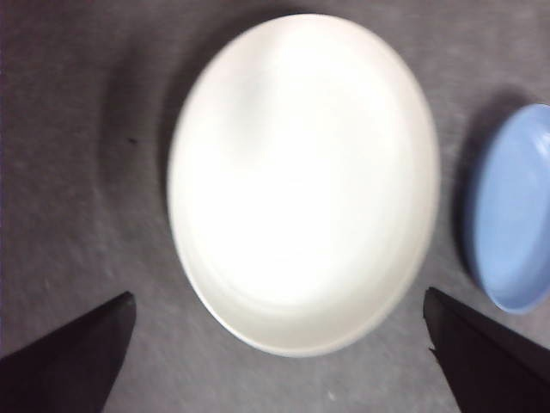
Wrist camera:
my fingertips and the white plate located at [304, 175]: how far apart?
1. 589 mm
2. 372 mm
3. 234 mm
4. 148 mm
4.
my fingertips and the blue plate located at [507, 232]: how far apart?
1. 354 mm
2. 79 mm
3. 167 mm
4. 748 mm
1.
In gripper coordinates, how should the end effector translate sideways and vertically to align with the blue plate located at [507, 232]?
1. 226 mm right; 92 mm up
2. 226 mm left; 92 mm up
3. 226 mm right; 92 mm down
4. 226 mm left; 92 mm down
3.
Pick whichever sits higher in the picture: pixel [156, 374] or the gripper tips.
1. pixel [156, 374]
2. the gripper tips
2.
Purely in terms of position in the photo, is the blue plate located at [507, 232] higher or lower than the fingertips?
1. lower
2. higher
2.
